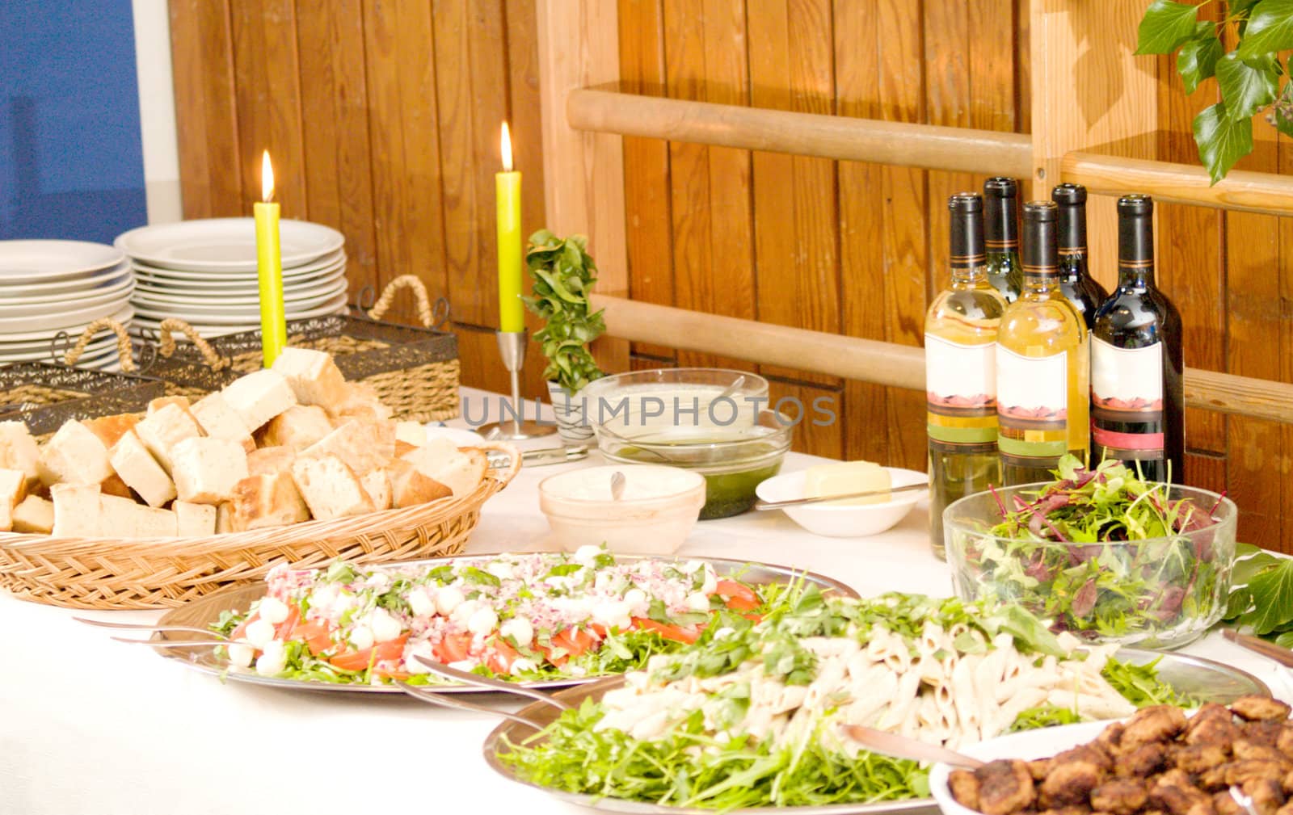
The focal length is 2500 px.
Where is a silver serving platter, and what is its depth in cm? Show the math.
Pixel: (251, 593)
Edge pixels: (158, 650), (857, 593)
Size in pixels = √((857 − 158)² + (650 − 593)²) = 701 px
Real size ≈ 57.0 cm
Depth = focal length × real size / size in pixels = 2500 × 57.0 / 701 = 203.3 cm
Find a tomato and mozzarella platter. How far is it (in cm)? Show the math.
Pixel: (482, 616)
Edge pixels: (223, 632), (781, 593)
Size in pixels = √((781 − 223)² + (632 − 593)²) = 559 px
Real size ≈ 43.0 cm
Depth = focal length × real size / size in pixels = 2500 × 43.0 / 559 = 192.3 cm
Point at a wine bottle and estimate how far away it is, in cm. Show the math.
Pixel: (961, 371)
Edge pixels: (943, 556), (971, 193)
Size in pixels = √((971 − 943)² + (556 − 193)²) = 364 px
Real size ≈ 30.9 cm
Depth = focal length × real size / size in pixels = 2500 × 30.9 / 364 = 212.2 cm
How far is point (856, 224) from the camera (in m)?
2.784
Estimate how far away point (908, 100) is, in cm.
268.7
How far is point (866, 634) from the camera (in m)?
1.674
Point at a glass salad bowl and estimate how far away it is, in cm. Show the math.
Pixel: (1096, 569)
Edge pixels: (948, 550), (1230, 579)
Size in pixels = √((1230 − 948)² + (579 − 550)²) = 283 px
Real size ≈ 21.3 cm
Depth = focal length × real size / size in pixels = 2500 × 21.3 / 283 = 188.2 cm
